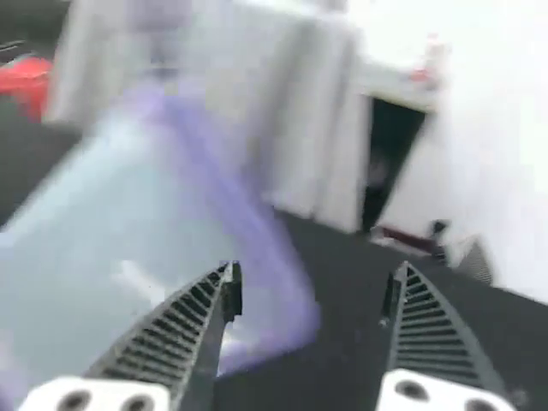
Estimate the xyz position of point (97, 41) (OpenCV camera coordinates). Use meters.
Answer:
(-0.277, -0.258, 0.630)

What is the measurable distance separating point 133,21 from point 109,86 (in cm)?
11.2

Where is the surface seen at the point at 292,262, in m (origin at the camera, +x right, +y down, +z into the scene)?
(0.025, 0.065, 0.409)

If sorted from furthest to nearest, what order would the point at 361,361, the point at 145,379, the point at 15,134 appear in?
the point at 15,134 → the point at 361,361 → the point at 145,379

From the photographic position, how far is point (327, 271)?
1.333ft

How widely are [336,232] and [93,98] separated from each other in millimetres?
482

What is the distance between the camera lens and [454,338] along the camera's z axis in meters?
0.09

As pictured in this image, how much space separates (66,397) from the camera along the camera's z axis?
0.07 metres

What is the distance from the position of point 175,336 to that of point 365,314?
305mm

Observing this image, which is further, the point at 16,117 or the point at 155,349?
the point at 16,117

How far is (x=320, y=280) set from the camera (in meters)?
0.39

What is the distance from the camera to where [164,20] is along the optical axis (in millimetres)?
599

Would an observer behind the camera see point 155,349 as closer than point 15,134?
Yes

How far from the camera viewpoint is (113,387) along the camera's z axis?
0.07 m

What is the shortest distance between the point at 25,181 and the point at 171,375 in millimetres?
433

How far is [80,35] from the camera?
0.63 m

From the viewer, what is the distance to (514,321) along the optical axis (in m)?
0.40
